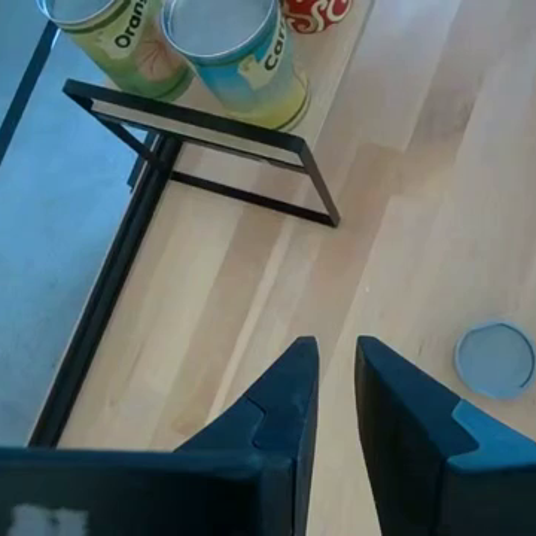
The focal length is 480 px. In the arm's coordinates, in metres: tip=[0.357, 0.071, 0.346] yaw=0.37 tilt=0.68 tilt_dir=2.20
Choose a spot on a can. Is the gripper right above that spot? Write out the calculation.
Can: at (230, 34)
Going straight down, the gripper lands at: (378, 406)
Offset right in the image ≈ -0.064 m
Offset up in the image ≈ 0.194 m
Image right, in the arm's axes = (cos(yaw), sin(yaw)) = (cos(0.37), sin(0.37)) = (0.932, 0.362)
Image up, in the arm's axes = (-sin(yaw), cos(yaw)) = (-0.362, 0.932)
Move = offset right · image right + offset up · image up = -0.064 · (0.932, 0.362) + 0.194 · (-0.362, 0.932) = (-0.130, 0.158) m
Target = tip + move = (0.357, 0.071) + (-0.130, 0.158) = (0.227, 0.229) m
Length of the move = √((-0.130)² + 0.158²) = 0.205 m
Lined up (within 0.02 m)? 0.205 ≥ 0.02, so no
